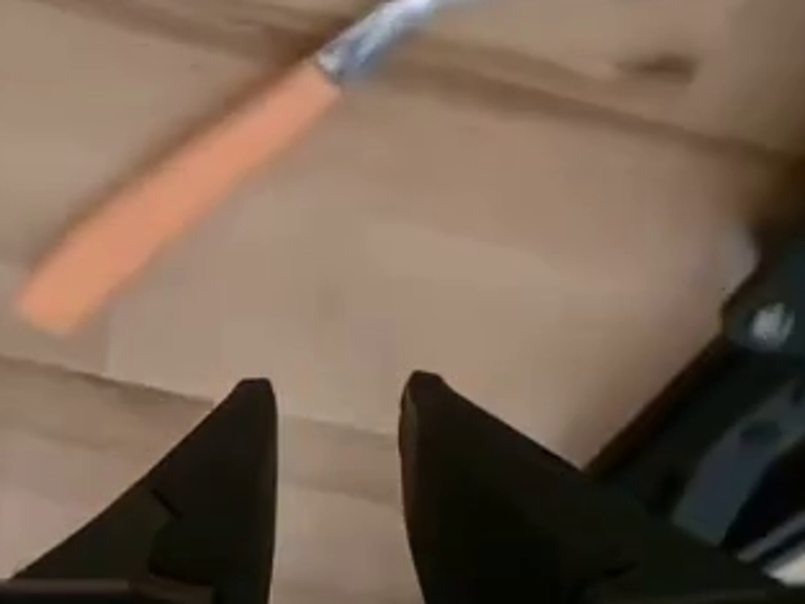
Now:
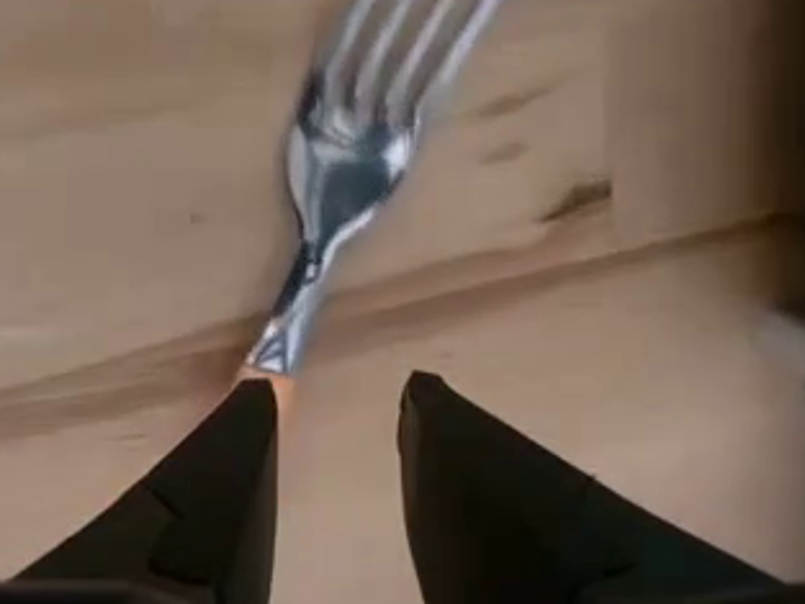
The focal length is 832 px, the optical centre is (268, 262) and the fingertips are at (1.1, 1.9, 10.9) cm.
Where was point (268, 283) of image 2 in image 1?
out of view
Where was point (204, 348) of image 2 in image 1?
[287, 23]
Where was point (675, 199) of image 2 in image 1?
[740, 105]
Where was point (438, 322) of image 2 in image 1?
[487, 102]
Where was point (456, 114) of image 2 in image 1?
out of view
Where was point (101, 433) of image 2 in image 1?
[173, 52]
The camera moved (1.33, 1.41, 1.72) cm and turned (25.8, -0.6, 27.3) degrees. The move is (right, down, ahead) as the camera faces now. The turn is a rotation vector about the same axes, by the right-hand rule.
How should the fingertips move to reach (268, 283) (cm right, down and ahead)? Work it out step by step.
Same point in image 1: out of view, so can't triangulate
Depth ≈ 15.8 cm
Right of the camera = (x − centre x) × depth / focal length = (268 − 268) × 15.8 / 832 = 0.0 cm
Down from the camera = (y − centre y) × depth / focal length = (283 − 262) × 15.8 / 832 = 0.4 cm
Offset = (right, down, depth) − fingertips = (0.0, 0.4, 15.8) − (1.1, 1.9, 10.9) = (-1.1, -1.5, 4.9) cm
Between the fingers? no
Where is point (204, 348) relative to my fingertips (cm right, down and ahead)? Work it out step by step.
Same point in image 1: (287, 23)
Lens distortion: small
Corrected for the turn = (287, 23) rotated by (-25.8, 0.6, -27.3) degrees = (274, 407)
Parallax in x = 274 − 204 = 70 px
Pixels from centre = 274 − 268 = 6 px
Depth = (focal length × move right − pixels from centre × move ahead) / parallax = (832 × 1.33 − 6 × 1.72) / 70 = (1106.56 − 10.32) / 70 = 1096.24 / 70 = 15.7 cm
Right of the camera = (x − centre x) × depth / focal length = (204 − 268) × 15.7 / 832 = -1.2 cm
Down from the camera = (y − centre y) × depth / focal length = (348 − 262) × 15.7 / 832 = 1.6 cm
Offset = (right, down, depth) − fingertips = (-1.2, 1.6, 15.7) − (1.1, 1.9, 10.9) = (-2.3, -0.3, 4.8) cm
Between the fingers? no
